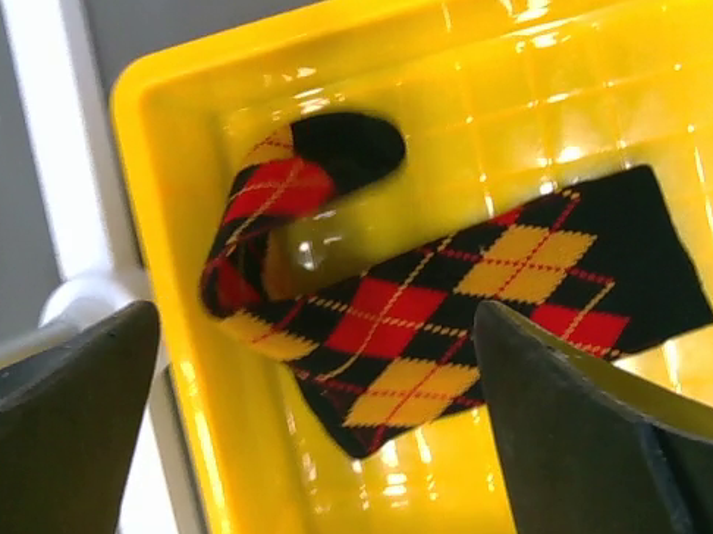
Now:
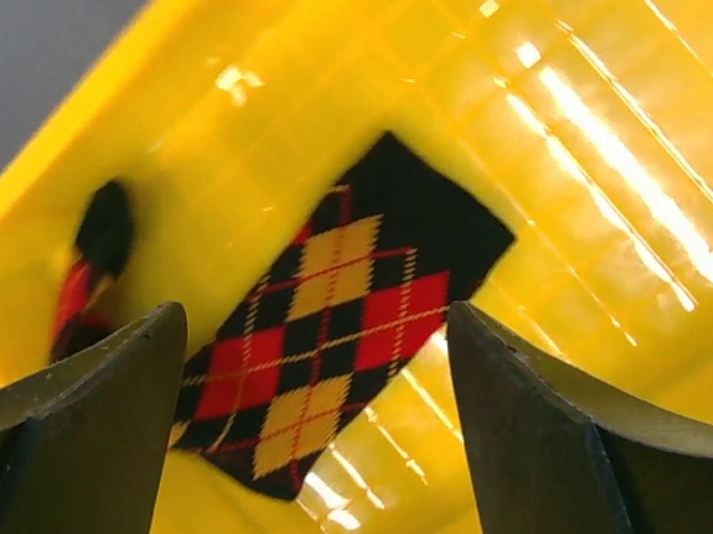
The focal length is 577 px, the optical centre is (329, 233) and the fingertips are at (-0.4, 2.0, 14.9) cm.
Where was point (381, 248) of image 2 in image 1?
[580, 267]
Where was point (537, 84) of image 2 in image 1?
out of view
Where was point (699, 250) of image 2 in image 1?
out of view
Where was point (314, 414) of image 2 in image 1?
[426, 392]
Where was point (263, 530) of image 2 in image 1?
[301, 476]
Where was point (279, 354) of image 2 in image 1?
[424, 318]
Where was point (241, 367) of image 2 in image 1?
[379, 313]
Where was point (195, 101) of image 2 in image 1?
[463, 46]
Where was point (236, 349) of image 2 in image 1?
[385, 294]
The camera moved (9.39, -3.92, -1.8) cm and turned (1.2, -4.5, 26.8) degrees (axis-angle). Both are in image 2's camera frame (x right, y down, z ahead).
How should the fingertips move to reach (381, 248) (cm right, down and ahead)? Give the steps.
In image 1: (580, 267)
Lens distortion: small
Without the rotation = (580, 267) rotated by (-1.2, 4.5, -26.8) degrees = (625, 148)
Disparity in x = 625 − 381 = 244 px
Pixels from centre = 625 − 329 = 296 px
Depth = (focal length × move right − pixels from centre × move ahead) ÷ disparity = (577 × 9.39 − 296 × (-1.8)) ÷ 244 = (5418.03 − (-532.8)) ÷ 244 = 5950.83 ÷ 244 = 24.4 cm
Right of the camera = (x − centre x) × depth ÷ focal length = (381 − 329) × 24.4 ÷ 577 = 2.2 cm
Down from the camera = (y − centre y) × depth ÷ focal length = (248 − 233) × 24.4 ÷ 577 = 0.6 cm
Offset = (right, down, depth) − fingertips = (2.2, 0.6, 24.4) − (-0.4, 2.0, 14.9) = (2.6, -1.4, 9.5) cm
Between the fingers? no
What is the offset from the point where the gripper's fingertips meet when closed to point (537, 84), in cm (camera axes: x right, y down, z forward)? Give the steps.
In image 1: out of view, so can't triangulate
Depth ≈ 22.4 cm
Right of the camera = (x − centre x) × depth ÷ focal length = (537 − 329) × 22.4 ÷ 577 = 8.1 cm
Down from the camera = (y − centre y) × depth ÷ focal length = (84 − 233) × 22.4 ÷ 577 = -5.8 cm
Offset = (right, down, depth) − fingertips = (8.1, -5.8, 22.4) − (-0.4, 2.0, 14.9) = (8.5, -7.8, 7.5) cm
Between the fingers? no
